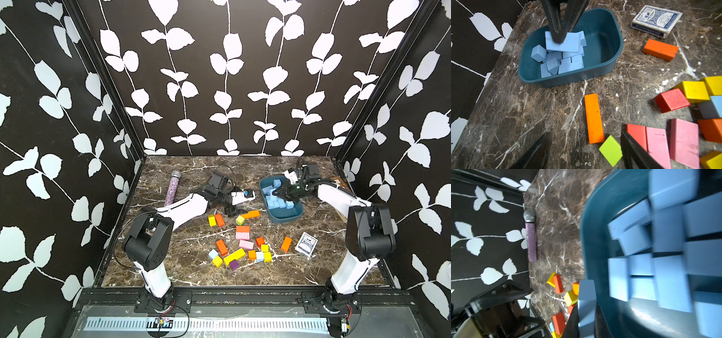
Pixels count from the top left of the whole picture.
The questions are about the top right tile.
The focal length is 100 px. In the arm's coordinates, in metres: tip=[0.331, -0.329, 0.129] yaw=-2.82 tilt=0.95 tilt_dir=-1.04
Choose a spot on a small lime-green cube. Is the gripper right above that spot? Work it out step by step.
Small lime-green cube: at (610, 150)
Going straight down, the gripper lands at: (598, 133)
Error right in the image ~ 0.020 m
Error up in the image ~ -0.025 m
Image right, in the arm's axes = (cos(yaw), sin(yaw)) = (cos(-2.82), sin(-2.82)) = (-0.949, -0.316)
Image up, in the arm's axes = (-sin(yaw), cos(yaw)) = (0.316, -0.949)
Move = error right * image right + error up * image up = 0.020 * (-0.949, -0.316) + (-0.025) * (0.316, -0.949) = (-0.027, 0.017) m
New position = tip + move = (0.331, -0.329) + (-0.027, 0.017) = (0.304, -0.312) m
Distance to move = sqrt((-0.027)**2 + 0.017**2) = 0.032 m
Lined up (within 0.02 m)? 0.032 >= 0.02, so no
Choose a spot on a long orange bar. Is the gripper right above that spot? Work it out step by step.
Long orange bar: at (594, 119)
Going straight down, the gripper lands at: (598, 133)
Error right in the image ~ -0.007 m
Error up in the image ~ 0.023 m
Image right, in the arm's axes = (cos(yaw), sin(yaw)) = (cos(-2.82), sin(-2.82)) = (-0.949, -0.316)
Image up, in the arm's axes = (-sin(yaw), cos(yaw)) = (0.316, -0.949)
Move = error right * image right + error up * image up = -0.007 * (-0.949, -0.316) + 0.023 * (0.316, -0.949) = (0.014, -0.020) m
New position = tip + move = (0.331, -0.329) + (0.014, -0.020) = (0.345, -0.349) m
Distance to move = sqrt(0.014**2 + (-0.020)**2) = 0.024 m
Lined up (within 0.02 m)? 0.024 >= 0.02, so no
